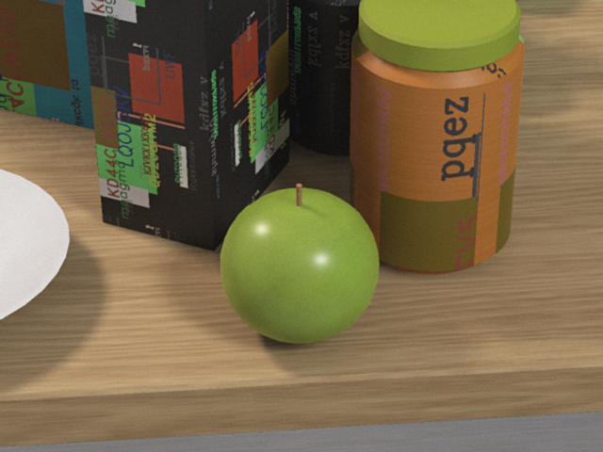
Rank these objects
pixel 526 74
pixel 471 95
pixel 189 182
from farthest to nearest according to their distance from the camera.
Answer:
1. pixel 526 74
2. pixel 189 182
3. pixel 471 95

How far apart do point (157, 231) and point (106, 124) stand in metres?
0.06

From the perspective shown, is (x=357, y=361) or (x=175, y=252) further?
(x=175, y=252)

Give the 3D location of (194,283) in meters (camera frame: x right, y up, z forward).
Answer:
(-0.050, -0.027, 0.783)

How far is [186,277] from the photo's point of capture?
2.583 ft

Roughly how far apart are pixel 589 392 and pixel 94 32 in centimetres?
27.4

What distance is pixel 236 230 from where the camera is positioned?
2.378 feet

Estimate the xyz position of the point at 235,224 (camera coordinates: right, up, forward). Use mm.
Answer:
(-29, 1, 730)

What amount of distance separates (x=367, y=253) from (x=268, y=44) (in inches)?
5.40

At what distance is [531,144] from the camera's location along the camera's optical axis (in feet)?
2.89

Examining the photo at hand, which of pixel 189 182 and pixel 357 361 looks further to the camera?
pixel 189 182

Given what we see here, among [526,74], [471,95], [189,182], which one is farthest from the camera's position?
[526,74]

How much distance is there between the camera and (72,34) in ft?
2.84

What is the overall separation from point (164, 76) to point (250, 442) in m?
0.90

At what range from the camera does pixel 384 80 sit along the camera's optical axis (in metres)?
0.73

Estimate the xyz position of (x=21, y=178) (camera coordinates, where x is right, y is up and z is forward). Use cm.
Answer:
(-13.6, 2.3, 81.6)

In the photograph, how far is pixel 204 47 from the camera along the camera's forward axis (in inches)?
29.13

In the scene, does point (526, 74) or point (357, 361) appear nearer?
point (357, 361)

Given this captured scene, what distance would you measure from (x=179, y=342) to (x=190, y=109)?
0.347 feet

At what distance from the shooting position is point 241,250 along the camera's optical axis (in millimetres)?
717

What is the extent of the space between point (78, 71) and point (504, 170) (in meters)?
0.24

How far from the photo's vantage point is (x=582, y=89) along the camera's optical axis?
0.93 metres

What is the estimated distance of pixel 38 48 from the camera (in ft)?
2.89
